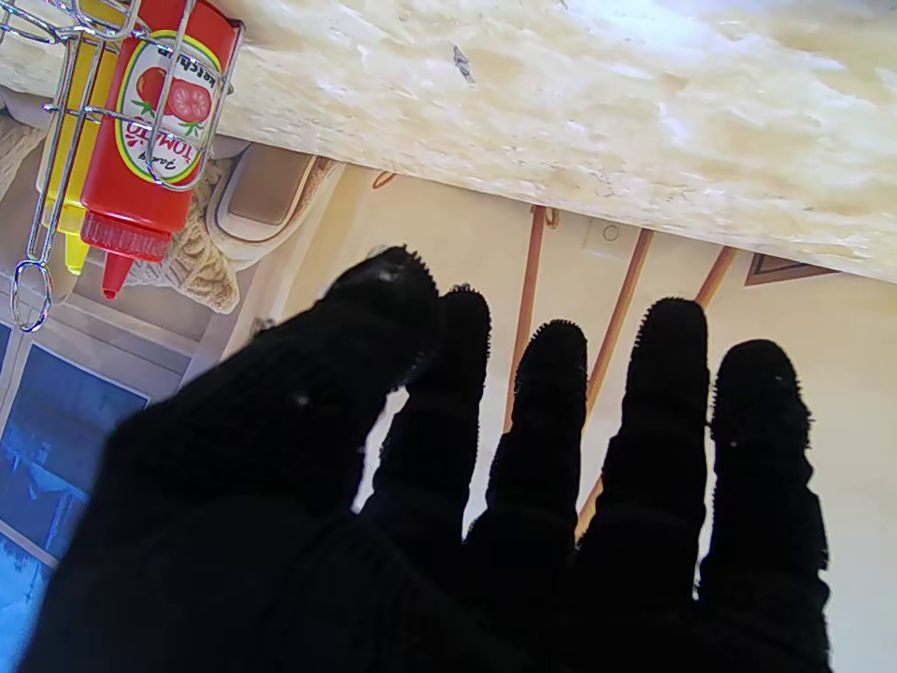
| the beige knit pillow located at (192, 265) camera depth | 0.577 m. |
